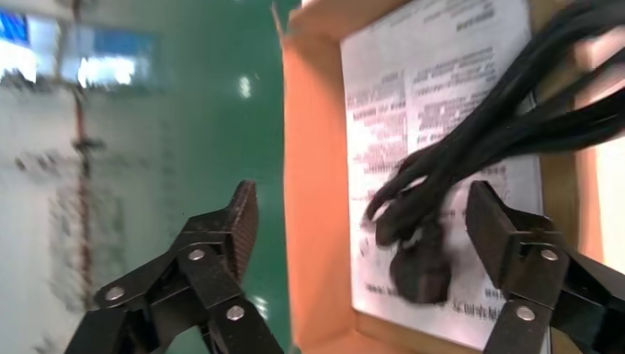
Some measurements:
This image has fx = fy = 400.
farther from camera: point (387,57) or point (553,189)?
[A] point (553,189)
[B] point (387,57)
B
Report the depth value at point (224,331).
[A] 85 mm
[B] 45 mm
A
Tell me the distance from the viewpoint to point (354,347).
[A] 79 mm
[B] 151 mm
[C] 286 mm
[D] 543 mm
C
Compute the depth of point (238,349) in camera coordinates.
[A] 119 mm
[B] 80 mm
B
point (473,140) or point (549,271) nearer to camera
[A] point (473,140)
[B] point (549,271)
B
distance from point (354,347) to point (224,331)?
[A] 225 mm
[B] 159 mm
A
